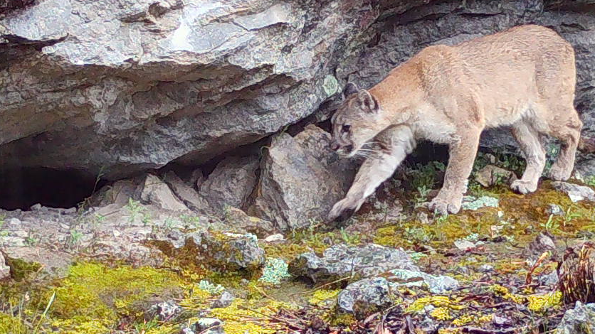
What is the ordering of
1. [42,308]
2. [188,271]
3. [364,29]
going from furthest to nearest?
[364,29]
[188,271]
[42,308]

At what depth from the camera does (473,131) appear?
29.1ft

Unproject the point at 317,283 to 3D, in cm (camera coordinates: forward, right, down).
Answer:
(620, 13, 77)

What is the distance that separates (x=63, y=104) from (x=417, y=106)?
3.34 meters

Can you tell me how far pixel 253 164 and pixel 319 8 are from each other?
182 cm

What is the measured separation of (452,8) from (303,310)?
440 cm

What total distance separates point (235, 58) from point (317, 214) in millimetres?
1961

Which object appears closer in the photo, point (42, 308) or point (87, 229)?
point (42, 308)

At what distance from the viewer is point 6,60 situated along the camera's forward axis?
20.1ft

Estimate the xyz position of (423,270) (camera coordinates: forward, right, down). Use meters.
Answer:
(6.39, 0.85, 0.70)

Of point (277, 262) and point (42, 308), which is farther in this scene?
point (277, 262)

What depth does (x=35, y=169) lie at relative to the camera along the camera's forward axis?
8823mm

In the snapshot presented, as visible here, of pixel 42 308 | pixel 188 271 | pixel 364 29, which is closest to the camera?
pixel 42 308

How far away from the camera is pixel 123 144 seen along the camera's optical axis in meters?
7.92

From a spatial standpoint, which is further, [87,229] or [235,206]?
[235,206]

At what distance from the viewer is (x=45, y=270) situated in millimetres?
5928

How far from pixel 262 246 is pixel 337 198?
1.86 meters

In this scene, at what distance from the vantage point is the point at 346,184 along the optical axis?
890 centimetres

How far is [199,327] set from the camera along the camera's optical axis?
5.00 metres

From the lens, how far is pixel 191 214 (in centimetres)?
803

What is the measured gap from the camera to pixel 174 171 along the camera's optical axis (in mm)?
8635

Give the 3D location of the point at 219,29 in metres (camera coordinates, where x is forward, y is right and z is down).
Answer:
(6.81, -0.56, -0.99)

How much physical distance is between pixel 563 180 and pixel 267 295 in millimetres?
4577
